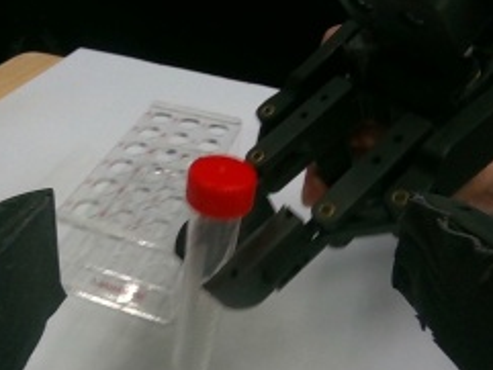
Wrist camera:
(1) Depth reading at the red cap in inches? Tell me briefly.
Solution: It's 5.2 in away.
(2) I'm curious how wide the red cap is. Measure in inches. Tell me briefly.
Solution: Somewhere near 0.8 in.
